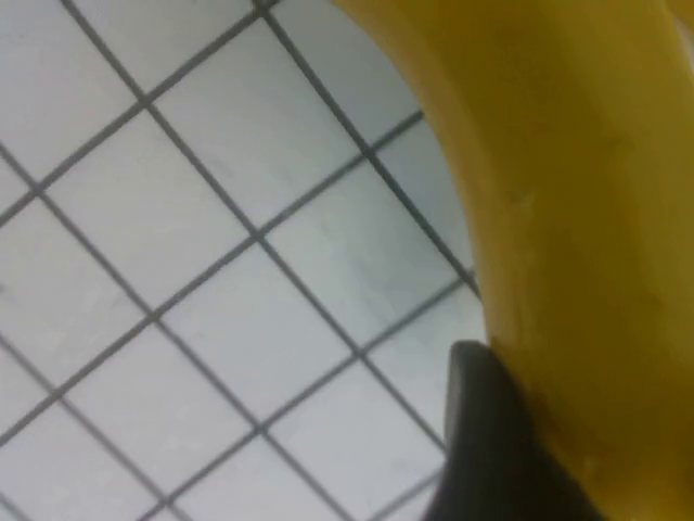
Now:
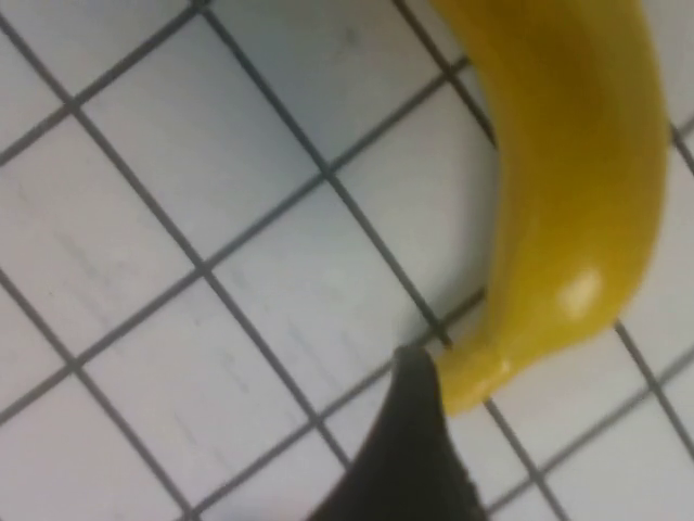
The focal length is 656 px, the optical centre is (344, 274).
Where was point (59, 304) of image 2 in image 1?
[336, 297]
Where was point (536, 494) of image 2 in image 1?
out of view
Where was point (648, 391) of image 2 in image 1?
out of view
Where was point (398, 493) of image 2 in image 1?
on the gripper
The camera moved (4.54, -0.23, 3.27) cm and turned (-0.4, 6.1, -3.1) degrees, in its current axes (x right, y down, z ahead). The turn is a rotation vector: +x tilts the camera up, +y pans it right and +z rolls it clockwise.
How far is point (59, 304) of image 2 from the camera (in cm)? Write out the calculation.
Same point in image 1: (336, 297)
Lens distortion: small
Corrected for the turn = (336, 297) rotated by (0.4, -6.1, 3.1) degrees = (265, 290)
Shift in x = 265 - 59 = 206 px
Pixels from centre = 265 - 344 = -79 px
Depth = (focal length * move right - pixels from centre * move ahead) / shift = (656 * 4.54 - (-79) * 3.27) / 206 = (2978.24 - (-258.33)) / 206 = 3236.57 / 206 = 15.7 cm
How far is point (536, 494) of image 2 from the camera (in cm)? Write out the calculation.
Same point in image 1: out of view, so can't triangulate
Estimated depth ~ 17.9 cm
